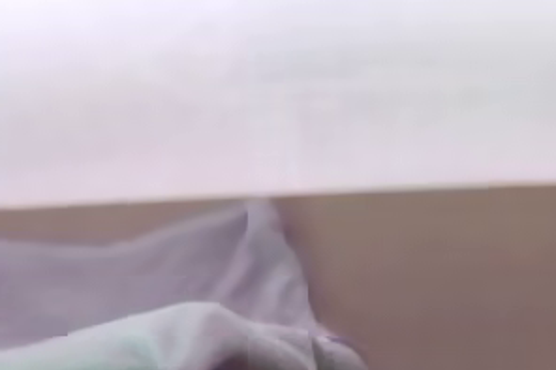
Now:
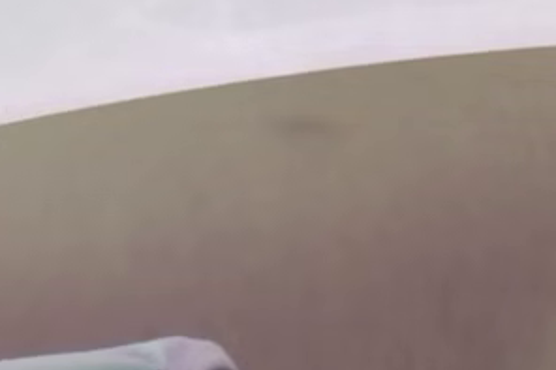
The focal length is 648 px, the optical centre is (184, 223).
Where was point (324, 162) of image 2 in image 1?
[302, 255]
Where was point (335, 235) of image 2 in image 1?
[304, 301]
